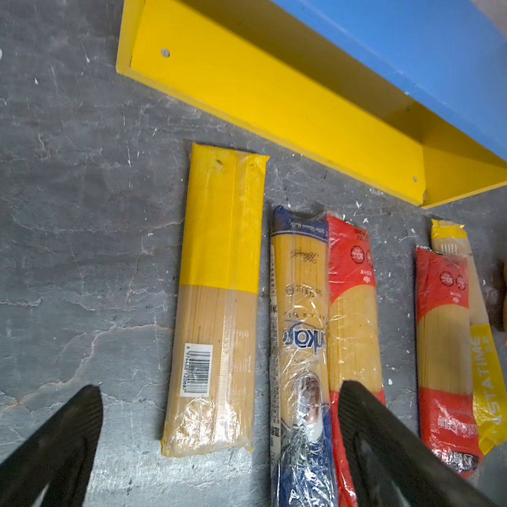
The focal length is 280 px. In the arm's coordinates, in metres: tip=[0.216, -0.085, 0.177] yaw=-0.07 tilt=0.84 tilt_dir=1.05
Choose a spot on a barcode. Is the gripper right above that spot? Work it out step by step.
Barcode: at (196, 352)
Spot straight below the gripper: (133, 356)
Gap right in the image ≈ 0.047 m
Gap up in the image ≈ 0.002 m
Image right, in the arm's axes = (cos(yaw), sin(yaw)) = (cos(-0.07), sin(-0.07)) = (0.998, -0.070)
Image up, in the arm's axes = (-sin(yaw), cos(yaw)) = (0.070, 0.998)
Move = gap right × image right + gap up × image up = 0.047 × (0.998, -0.070) + 0.002 × (0.070, 0.998) = (0.047, -0.001) m
New position = tip + move = (0.216, -0.085) + (0.047, -0.001) = (0.263, -0.086) m
Length of the move = √(0.047² + (-0.001)²) = 0.047 m
Lined up (within 0.02 m)? 0.047 ≥ 0.02, so no
